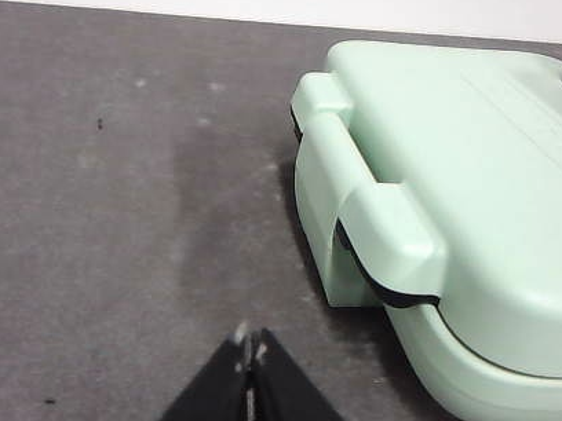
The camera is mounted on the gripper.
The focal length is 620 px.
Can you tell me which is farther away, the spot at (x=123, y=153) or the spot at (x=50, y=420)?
the spot at (x=123, y=153)
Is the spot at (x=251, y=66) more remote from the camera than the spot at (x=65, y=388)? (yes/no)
yes
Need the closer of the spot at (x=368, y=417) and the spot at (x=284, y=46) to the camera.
the spot at (x=368, y=417)
